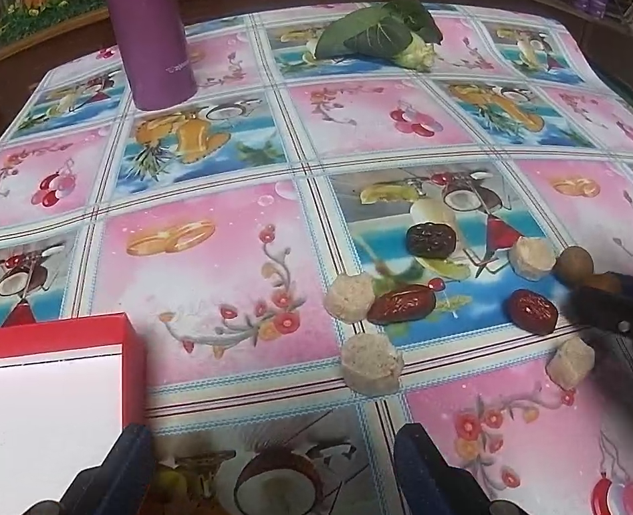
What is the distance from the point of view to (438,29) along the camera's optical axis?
1.296 feet

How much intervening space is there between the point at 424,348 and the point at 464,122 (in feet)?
0.742

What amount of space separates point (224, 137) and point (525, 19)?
1.677 feet

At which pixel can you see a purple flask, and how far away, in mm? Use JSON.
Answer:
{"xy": [145, 1], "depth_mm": 280}

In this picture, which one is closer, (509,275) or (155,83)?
(509,275)

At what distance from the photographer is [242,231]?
233mm

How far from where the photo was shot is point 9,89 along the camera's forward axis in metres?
0.984

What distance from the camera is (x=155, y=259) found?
22.2 cm

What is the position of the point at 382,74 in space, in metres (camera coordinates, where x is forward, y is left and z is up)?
(0.390, -0.069, 0.188)

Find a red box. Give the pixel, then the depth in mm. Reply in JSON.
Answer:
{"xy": [136, 374], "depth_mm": 155}

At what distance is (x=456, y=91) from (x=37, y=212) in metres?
0.386

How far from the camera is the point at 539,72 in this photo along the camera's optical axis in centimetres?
44.1

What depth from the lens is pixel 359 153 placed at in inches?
11.22

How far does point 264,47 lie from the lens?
434 mm

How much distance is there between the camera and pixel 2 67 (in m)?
0.920

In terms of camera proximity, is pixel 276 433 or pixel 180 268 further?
pixel 180 268

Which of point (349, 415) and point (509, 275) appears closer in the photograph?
point (349, 415)

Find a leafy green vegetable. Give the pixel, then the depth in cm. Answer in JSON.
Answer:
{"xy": [380, 31], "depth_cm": 38.4}

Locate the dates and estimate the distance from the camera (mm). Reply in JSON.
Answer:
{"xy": [534, 310], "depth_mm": 176}

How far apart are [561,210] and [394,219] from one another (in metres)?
0.126

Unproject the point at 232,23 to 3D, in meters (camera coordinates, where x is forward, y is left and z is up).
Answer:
(0.458, 0.096, 0.303)
